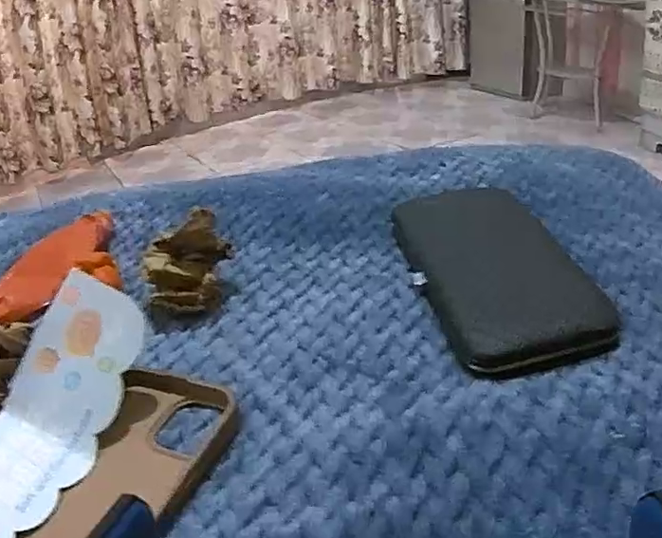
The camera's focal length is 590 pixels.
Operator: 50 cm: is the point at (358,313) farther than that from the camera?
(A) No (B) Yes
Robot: (A) No
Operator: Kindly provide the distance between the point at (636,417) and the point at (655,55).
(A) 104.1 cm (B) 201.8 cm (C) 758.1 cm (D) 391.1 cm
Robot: (B) 201.8 cm
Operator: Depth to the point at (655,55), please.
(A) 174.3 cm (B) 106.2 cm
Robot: (A) 174.3 cm
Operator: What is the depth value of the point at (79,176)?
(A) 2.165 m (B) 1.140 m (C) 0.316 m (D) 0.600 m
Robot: (A) 2.165 m
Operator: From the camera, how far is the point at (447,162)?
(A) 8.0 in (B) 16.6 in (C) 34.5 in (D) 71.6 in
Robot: (B) 16.6 in
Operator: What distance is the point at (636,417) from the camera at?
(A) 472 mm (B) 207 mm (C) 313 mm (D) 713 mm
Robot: (B) 207 mm
